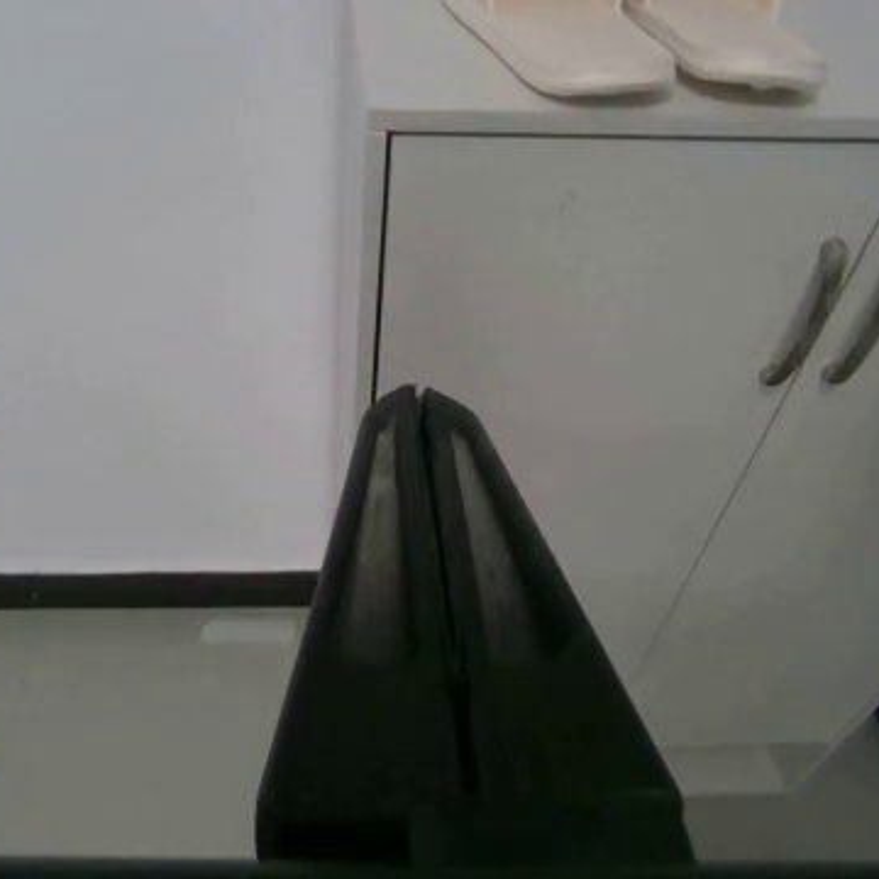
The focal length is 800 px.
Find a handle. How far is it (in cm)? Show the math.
Location: (831, 255)
Endpoints: (775, 384), (843, 243)
Apparent size = sqrt((843 - 775)**2 + (384 - 243)**2) = 157 px
True size ~ 7.2 cm
Depth = focal length * true size / apparent size = 800 * 7.2 / 157 = 36.7 cm
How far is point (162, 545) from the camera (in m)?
0.820
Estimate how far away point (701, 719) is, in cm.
66.5
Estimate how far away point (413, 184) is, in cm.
31.1
